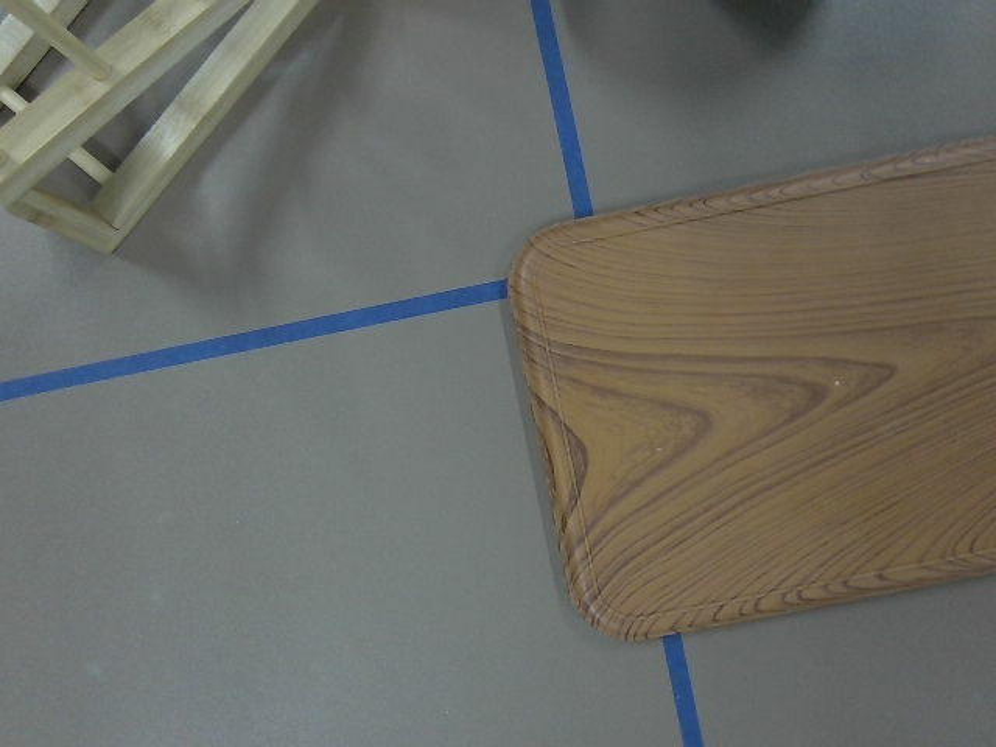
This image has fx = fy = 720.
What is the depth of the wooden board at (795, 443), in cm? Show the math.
Real size ≈ 21.0 cm
Endpoints: (746, 188), (827, 605)
Apparent size = √((827 - 746)² + (605 - 188)²) = 425 px
Distance from the camera = focal length · real size / apparent size = 720 · 21.0 / 425 = 35.6 cm
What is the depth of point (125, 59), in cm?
30.8
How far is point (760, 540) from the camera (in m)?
0.35
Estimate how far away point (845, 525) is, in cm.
35.4
